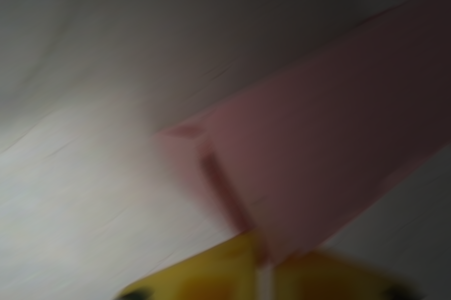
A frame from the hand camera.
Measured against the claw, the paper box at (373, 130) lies right.
